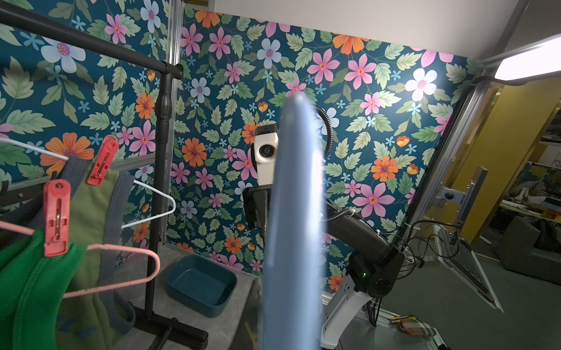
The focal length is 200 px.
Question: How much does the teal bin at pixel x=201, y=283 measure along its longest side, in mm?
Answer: 249 millimeters

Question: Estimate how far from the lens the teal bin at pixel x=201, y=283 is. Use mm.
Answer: 785 millimeters

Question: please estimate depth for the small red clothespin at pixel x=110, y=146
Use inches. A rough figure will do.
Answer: 9 inches

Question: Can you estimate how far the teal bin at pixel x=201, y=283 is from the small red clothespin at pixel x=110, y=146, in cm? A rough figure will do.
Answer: 72 centimeters

